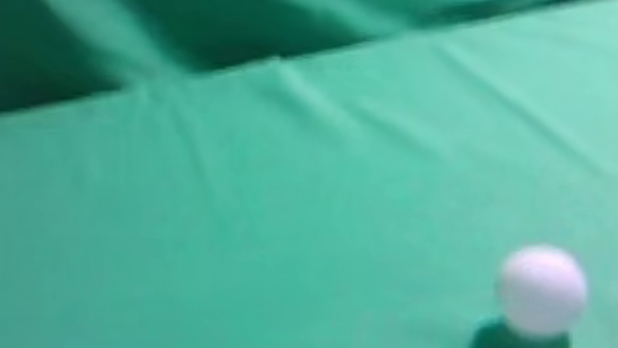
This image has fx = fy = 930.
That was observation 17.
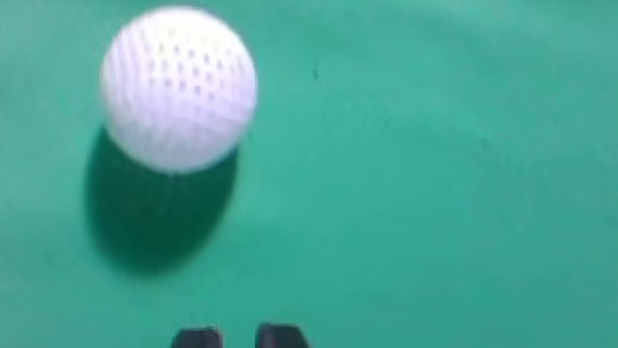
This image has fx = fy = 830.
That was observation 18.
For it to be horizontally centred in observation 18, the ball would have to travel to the right.
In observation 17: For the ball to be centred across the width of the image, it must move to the left.
